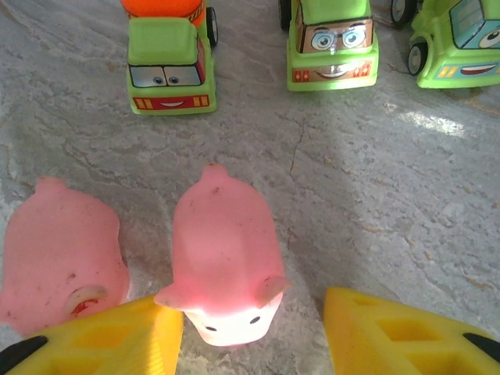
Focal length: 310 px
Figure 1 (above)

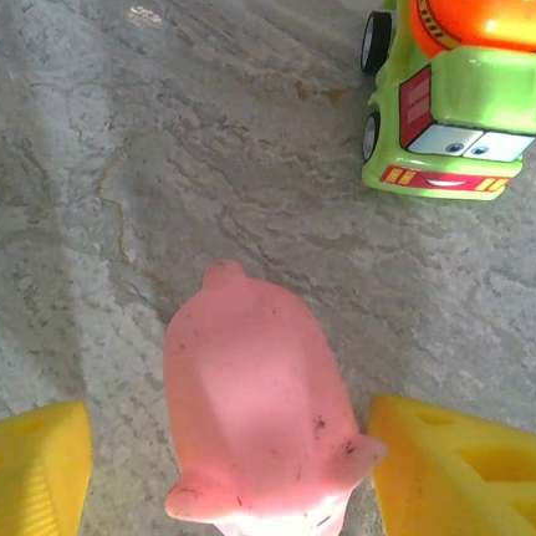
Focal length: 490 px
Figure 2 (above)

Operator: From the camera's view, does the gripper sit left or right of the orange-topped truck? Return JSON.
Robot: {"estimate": "left"}
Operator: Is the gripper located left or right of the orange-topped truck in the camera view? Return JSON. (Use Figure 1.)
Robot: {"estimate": "right"}
